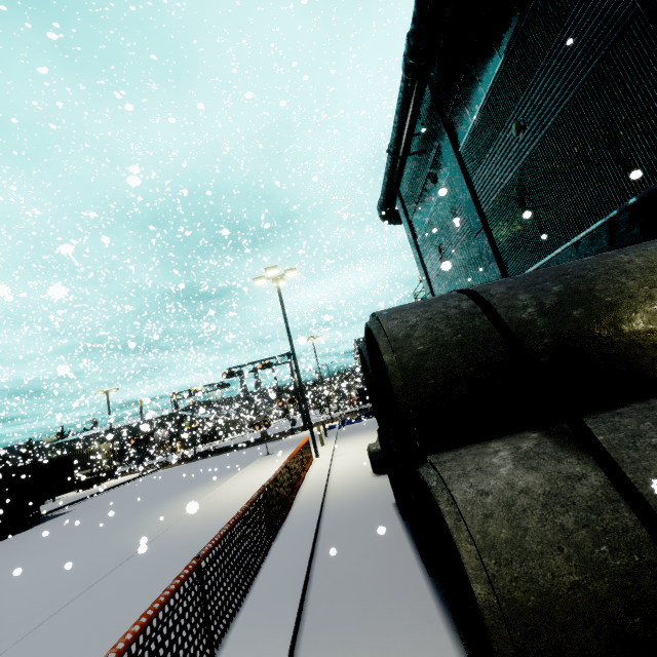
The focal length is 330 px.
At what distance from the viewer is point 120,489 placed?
27.7 m

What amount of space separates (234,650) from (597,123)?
11566 mm

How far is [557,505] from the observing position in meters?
2.40

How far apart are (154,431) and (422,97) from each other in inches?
2955

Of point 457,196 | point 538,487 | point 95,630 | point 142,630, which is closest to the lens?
point 538,487

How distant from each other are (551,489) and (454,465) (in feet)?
2.35

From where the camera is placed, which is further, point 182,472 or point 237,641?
point 182,472

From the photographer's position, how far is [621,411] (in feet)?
10.3

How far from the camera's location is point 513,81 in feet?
31.1

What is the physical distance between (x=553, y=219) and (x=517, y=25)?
524 cm

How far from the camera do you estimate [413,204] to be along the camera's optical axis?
20.2 metres

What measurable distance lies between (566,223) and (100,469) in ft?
153

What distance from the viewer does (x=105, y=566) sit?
29.8 feet

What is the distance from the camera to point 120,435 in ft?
228

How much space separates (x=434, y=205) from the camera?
56.1ft

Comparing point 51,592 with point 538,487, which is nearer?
point 538,487

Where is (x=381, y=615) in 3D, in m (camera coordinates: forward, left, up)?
(4.12, -0.66, -3.60)

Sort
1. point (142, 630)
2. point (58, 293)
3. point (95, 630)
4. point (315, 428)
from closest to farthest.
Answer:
point (142, 630)
point (58, 293)
point (95, 630)
point (315, 428)

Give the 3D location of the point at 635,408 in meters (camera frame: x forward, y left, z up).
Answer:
(3.13, -2.93, -0.76)

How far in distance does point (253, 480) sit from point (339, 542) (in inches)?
360

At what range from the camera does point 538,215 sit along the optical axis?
988cm

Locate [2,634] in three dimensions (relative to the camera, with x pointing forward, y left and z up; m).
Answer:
(6.54, 6.49, -6.10)

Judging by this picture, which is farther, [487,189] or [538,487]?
[487,189]
